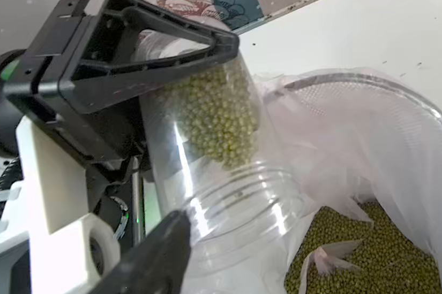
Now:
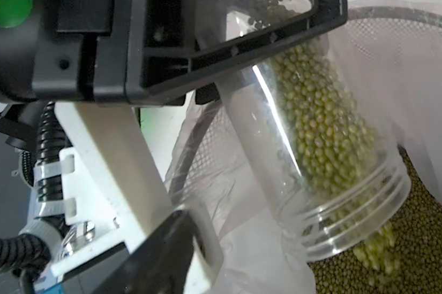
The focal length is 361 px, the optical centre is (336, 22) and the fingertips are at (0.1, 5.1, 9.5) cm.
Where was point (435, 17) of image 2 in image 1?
[363, 76]
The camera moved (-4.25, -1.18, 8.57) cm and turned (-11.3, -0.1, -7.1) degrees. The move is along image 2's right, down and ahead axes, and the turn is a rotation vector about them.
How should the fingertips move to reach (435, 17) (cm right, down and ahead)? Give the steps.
Same point in image 1: (363, 76)
Lens distortion: small
Corrected for the turn = (363, 76) rotated by (11.3, 0.1, 7.1) degrees = (361, 8)
Shift in x = 361 - 435 = -74 px
Pixels from centre = 361 - 336 = 25 px
Depth = (focal length * move right - pixels from centre * move ahead) / shift = (361 * (-4.25) - 25 * 8.57) / (-74) = (-1534.25 - 214.25) / (-74) = -1748.5 / (-74) = 23.6 cm
Right of the camera = (x - centre x) * depth / focal length = (435 - 336) * 23.6 / 361 = 6.5 cm
Down from the camera = (y - centre y) * depth / focal length = (17 - 22) * 23.6 / 361 = -0.3 cm
From the fingertips = (right, down, depth) - fingertips = (6.5, -0.3, 23.6) - (0.1, 5.1, 9.5) = (6.4, -5.4, 14.1) cm
Would closing now pinch that exact spot? no
